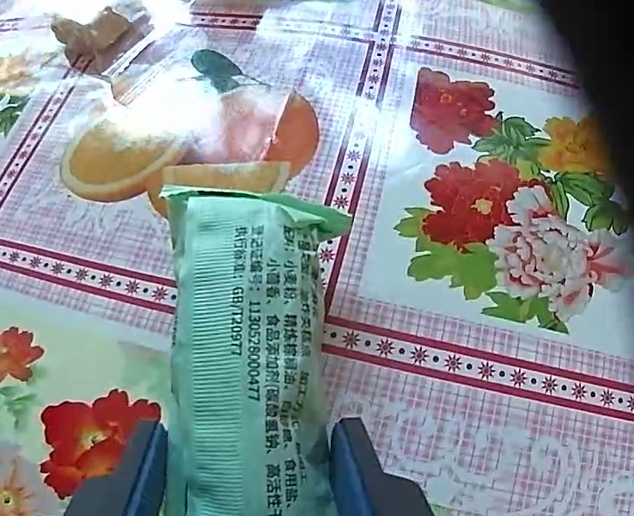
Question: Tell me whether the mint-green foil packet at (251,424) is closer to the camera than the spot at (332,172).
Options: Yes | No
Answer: Yes

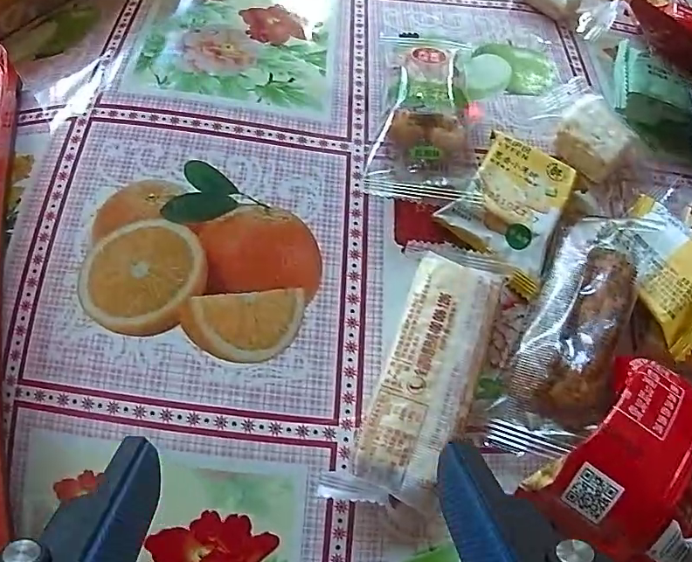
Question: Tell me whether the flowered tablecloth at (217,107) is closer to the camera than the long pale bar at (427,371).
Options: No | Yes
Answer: No

